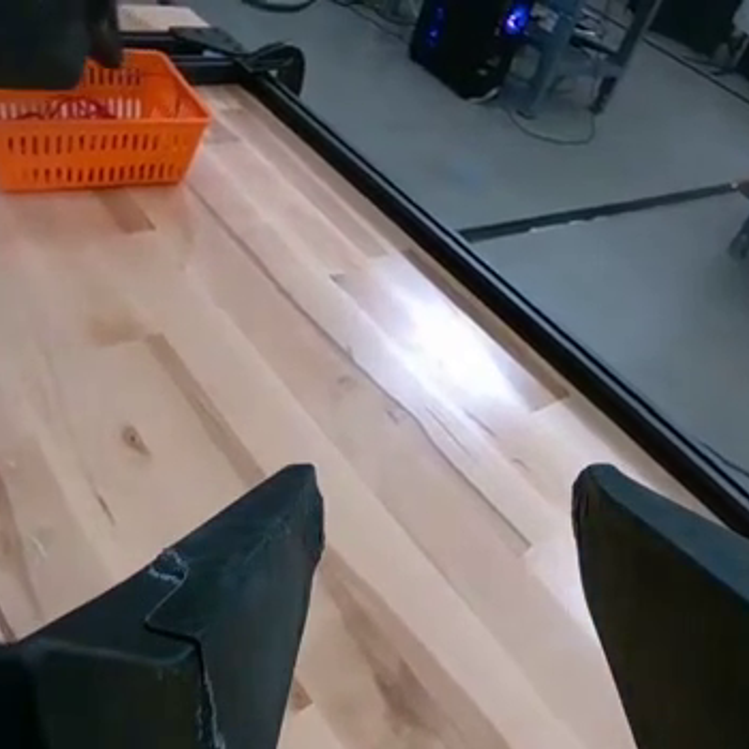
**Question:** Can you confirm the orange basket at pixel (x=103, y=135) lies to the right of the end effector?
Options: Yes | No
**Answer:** No

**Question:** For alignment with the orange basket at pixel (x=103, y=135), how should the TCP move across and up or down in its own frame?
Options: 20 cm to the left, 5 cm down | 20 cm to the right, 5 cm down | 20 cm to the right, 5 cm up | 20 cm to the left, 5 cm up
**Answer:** 20 cm to the left, 5 cm up

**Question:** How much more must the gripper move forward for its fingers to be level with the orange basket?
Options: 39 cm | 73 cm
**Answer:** 39 cm

